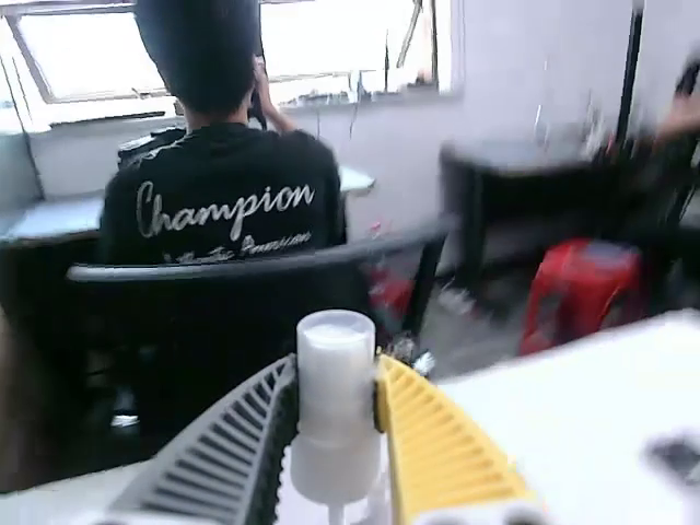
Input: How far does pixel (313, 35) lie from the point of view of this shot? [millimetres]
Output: Somewhere near 2101 mm.
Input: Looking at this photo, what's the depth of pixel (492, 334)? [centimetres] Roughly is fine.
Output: Around 206 cm.
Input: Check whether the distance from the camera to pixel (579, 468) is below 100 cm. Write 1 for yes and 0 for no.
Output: 1
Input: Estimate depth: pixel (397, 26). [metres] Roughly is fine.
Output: That's 2.18 m.
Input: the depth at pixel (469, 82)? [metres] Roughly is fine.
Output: About 2.24 m.
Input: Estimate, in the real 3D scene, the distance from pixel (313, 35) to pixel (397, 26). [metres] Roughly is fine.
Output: My estimate is 0.38 m.
